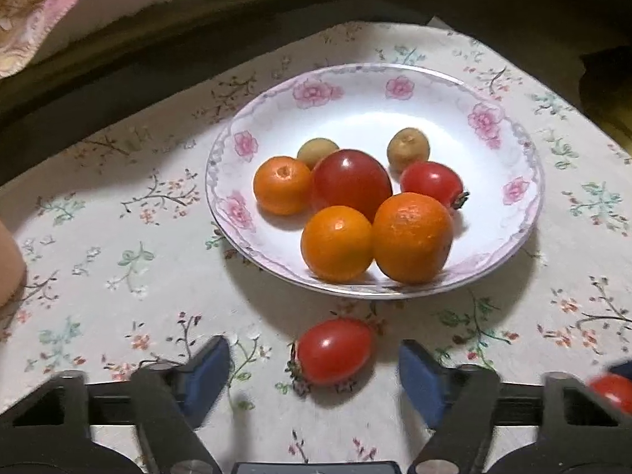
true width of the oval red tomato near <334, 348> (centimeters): 3.3
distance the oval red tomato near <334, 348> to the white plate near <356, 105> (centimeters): 17.9
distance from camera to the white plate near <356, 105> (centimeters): 27.6
